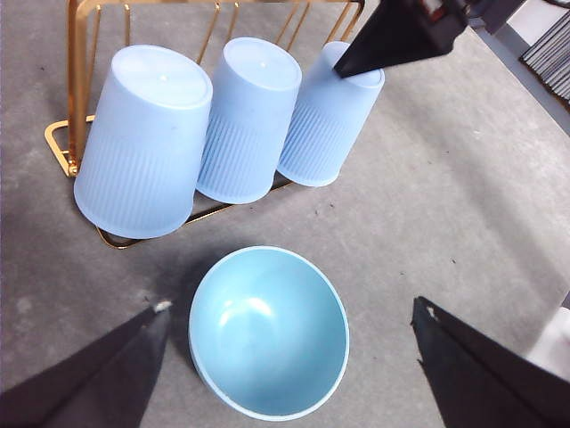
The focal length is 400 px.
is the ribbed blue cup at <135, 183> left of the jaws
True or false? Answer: true
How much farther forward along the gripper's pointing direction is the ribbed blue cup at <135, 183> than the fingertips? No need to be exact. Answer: approximately 14 cm
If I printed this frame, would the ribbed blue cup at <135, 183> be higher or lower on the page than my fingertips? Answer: higher
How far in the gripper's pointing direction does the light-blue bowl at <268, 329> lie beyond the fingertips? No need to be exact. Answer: approximately 17 cm
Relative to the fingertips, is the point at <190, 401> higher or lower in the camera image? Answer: lower
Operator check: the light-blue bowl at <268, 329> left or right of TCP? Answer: left
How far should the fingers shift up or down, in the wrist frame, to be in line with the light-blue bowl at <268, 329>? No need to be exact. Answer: down by 13 cm
